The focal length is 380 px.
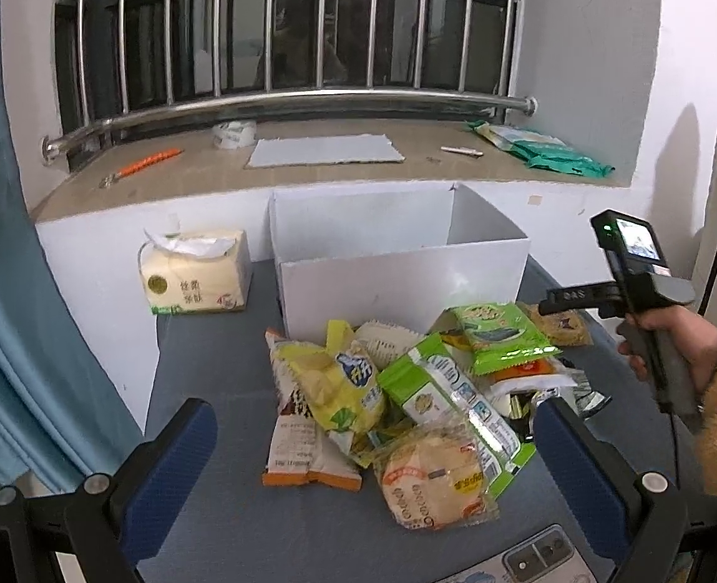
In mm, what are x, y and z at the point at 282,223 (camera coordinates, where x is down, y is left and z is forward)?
(-97, 109, 539)

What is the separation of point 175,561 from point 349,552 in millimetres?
138

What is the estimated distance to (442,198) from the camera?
22.83 inches

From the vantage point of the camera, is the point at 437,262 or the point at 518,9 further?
the point at 518,9

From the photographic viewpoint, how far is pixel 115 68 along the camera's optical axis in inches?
28.16

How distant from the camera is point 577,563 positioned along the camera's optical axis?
20.5 centimetres

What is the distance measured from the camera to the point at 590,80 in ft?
2.269

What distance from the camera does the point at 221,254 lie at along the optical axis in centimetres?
43.9

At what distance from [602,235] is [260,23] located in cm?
88.3

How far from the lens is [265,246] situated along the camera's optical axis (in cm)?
57.5

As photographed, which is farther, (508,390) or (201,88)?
(201,88)

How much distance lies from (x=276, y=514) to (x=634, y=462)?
34.2cm

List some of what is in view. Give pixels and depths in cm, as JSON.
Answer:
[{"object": "yellow chip bag", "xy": [342, 389], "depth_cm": 27.4}, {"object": "grey table", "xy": [261, 557], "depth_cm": 23.2}, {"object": "white open box", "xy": [397, 256], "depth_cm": 37.6}, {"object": "green packet", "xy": [501, 338], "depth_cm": 33.0}, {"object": "tissue pack", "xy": [194, 271], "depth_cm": 43.6}, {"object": "windowsill", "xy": [323, 178], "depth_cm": 56.2}]

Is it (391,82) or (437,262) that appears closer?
(437,262)

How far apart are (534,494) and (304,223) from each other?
451 millimetres

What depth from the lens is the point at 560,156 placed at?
675mm

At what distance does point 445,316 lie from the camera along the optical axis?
438mm

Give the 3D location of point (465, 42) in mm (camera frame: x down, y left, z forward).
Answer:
(-649, -271, 819)
